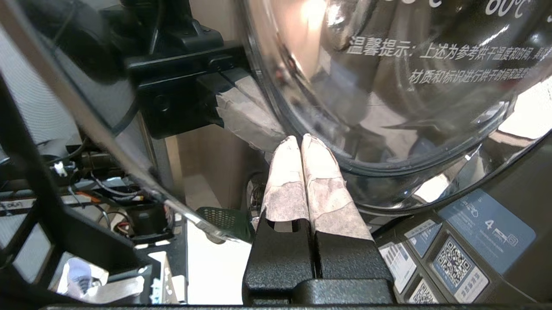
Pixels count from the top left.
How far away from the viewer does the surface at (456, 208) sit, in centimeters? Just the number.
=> 50.9
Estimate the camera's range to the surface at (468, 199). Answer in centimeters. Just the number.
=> 48.2
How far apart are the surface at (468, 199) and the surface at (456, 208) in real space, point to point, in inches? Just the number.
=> 1.3
